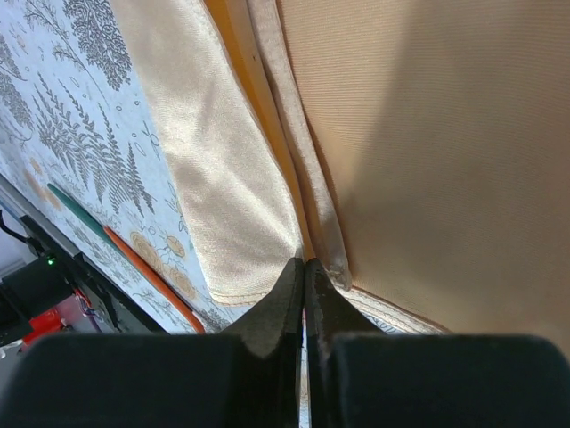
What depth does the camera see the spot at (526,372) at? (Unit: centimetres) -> 3.0 centimetres
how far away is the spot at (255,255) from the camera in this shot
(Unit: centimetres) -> 16.7 centimetres
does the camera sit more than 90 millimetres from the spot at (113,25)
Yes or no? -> yes
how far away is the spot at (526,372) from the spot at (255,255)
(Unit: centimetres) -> 14.1 centimetres
